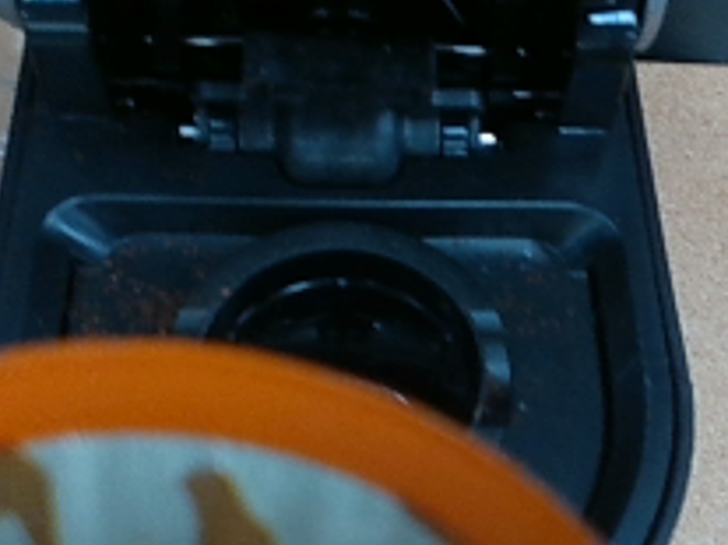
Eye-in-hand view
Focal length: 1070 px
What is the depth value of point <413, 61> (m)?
Its depth is about 0.182 meters.

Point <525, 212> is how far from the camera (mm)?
It's roughly 200 millimeters from the lens.

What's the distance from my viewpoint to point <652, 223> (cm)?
19.7 centimeters, roughly.

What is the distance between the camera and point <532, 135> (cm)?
Estimated at 20.7 centimeters.

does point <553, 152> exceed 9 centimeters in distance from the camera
Yes.

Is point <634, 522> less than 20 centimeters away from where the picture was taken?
Yes.

